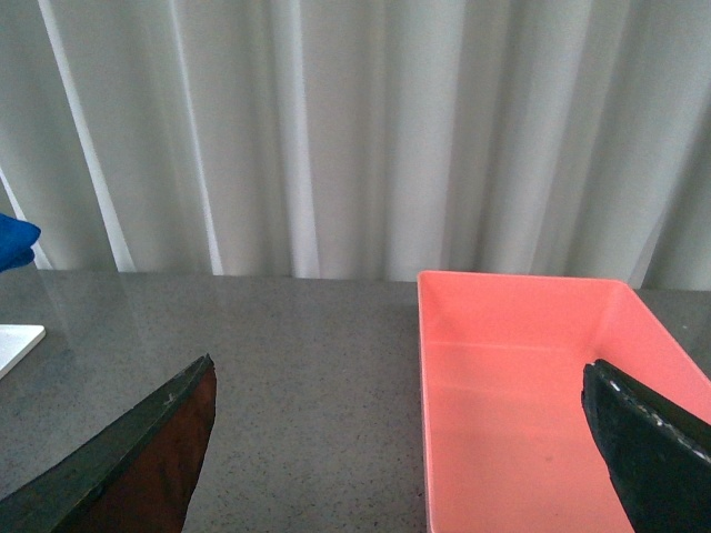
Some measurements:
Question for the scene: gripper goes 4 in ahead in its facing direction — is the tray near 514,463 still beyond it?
Yes.
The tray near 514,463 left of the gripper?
No.
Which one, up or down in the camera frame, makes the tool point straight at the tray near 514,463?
Down.
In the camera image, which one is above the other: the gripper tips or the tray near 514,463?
The gripper tips.
